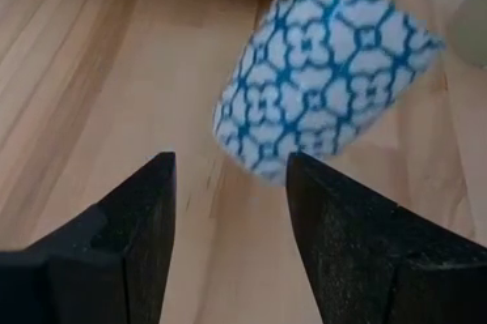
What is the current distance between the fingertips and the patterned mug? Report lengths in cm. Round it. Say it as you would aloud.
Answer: Ten centimetres.
